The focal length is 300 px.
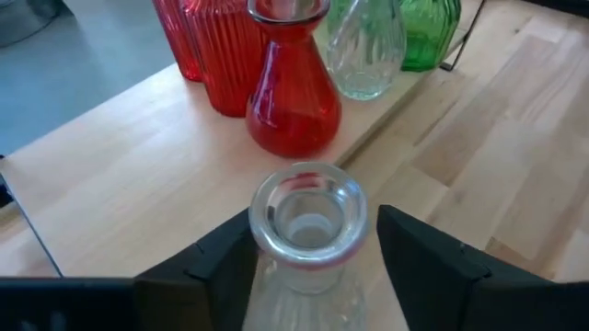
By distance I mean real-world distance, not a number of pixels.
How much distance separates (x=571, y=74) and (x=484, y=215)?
242mm

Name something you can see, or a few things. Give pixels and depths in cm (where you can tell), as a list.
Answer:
- clear glass vase (308, 216)
- clear ribbed vase (369, 51)
- shelf stand red vases (294, 101): 18.0 cm

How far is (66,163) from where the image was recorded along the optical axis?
0.222 m

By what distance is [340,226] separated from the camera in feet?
0.334

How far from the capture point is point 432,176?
10.29 inches

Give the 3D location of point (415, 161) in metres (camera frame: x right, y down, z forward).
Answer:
(0.109, -0.006, 0.272)

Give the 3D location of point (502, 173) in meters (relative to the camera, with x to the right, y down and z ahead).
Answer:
(0.182, 0.004, 0.261)

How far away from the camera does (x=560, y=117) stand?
299 mm

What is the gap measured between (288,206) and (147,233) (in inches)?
5.00

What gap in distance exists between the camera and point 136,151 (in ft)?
0.746

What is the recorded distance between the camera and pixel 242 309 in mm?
82

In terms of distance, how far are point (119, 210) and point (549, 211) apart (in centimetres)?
32.5

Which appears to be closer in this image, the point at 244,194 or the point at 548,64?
the point at 244,194

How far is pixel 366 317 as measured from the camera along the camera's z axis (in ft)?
0.641

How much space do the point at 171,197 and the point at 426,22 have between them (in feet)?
0.819

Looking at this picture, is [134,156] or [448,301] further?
[134,156]

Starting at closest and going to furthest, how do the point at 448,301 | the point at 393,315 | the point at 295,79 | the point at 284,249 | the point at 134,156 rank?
the point at 448,301 < the point at 284,249 < the point at 295,79 < the point at 393,315 < the point at 134,156

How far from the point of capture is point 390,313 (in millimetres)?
197
